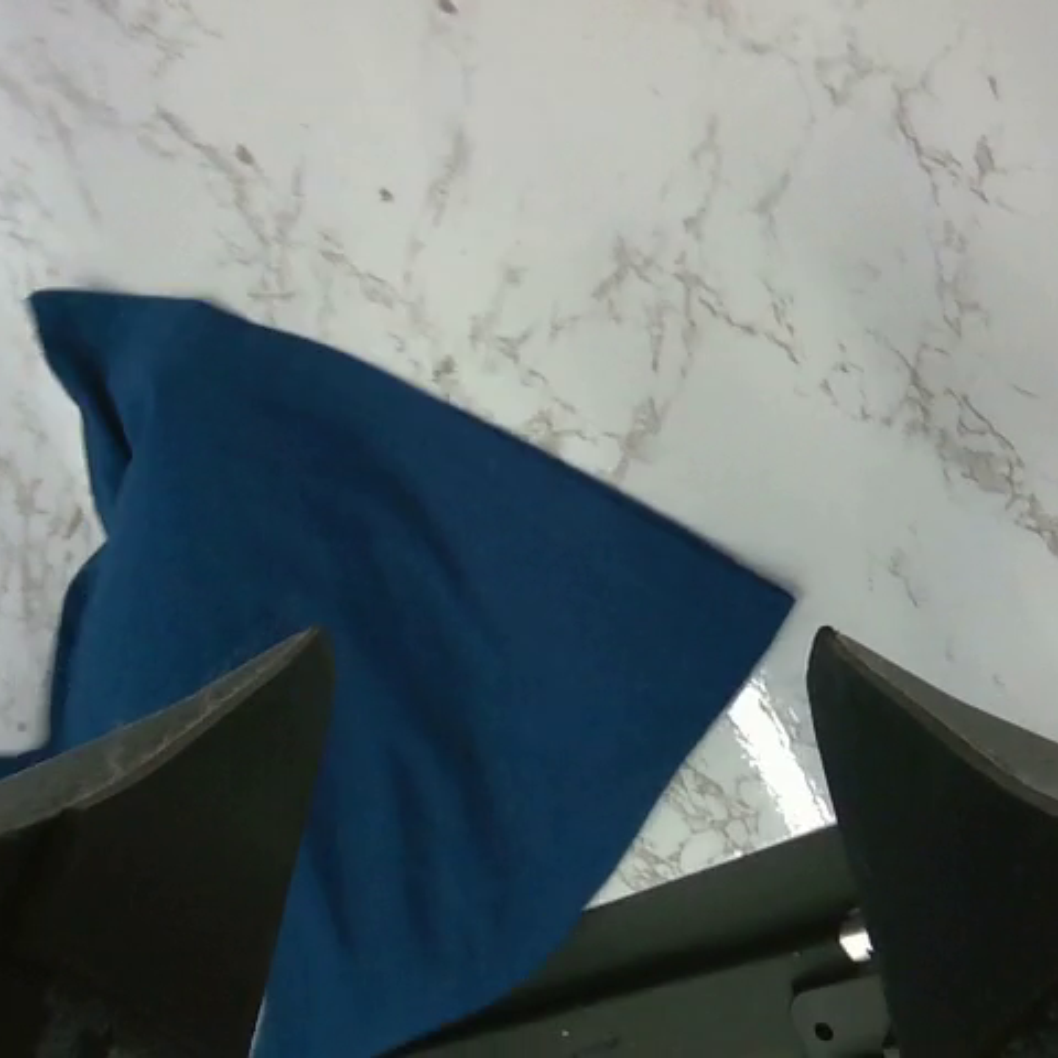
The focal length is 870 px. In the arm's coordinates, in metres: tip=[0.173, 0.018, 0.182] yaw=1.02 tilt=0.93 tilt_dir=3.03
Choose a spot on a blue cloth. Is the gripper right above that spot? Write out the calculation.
Blue cloth: pixel (541, 640)
Going straight down, the gripper lands at: (819, 565)
Offset right in the picture ~ -0.110 m
Offset up in the picture ~ -0.033 m
Picture right, in the arm's axes = (cos(yaw), sin(yaw)) = (cos(1.02), sin(1.02)) = (0.523, 0.852)
Picture up, in the arm's axes = (-sin(yaw), cos(yaw)) = (-0.852, 0.523)
Move = offset right * picture right + offset up * picture up = -0.110 * (0.523, 0.852) + (-0.033) * (-0.852, 0.523) = (-0.029, -0.111) m
New position = tip + move = (0.173, 0.018) + (-0.029, -0.111) = (0.144, -0.093) m
Length of the move = sqrt((-0.029)**2 + (-0.111)**2) = 0.115 m
Lined up (within 0.02 m)? 0.115 >= 0.02, so no
